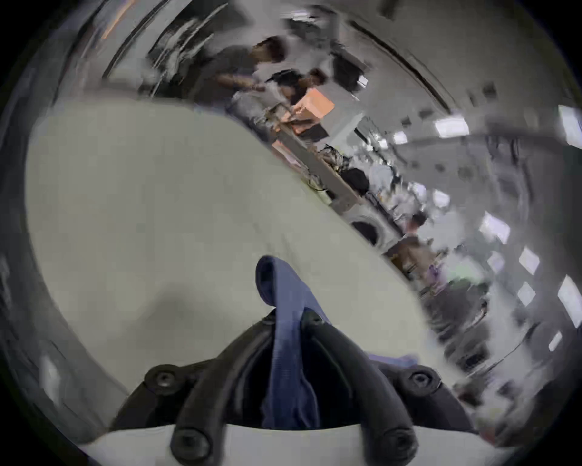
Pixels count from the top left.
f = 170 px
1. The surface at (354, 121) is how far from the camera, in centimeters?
I'd say 515.0 centimeters.
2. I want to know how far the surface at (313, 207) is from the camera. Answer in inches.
Approximately 31.8 inches.
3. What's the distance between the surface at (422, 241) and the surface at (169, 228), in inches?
Straight line: 86.9 inches.
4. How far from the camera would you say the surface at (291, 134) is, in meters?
Roughly 1.047 meters.
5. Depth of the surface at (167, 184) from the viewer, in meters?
0.252 meters from the camera.
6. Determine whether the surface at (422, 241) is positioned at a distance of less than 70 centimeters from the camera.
No
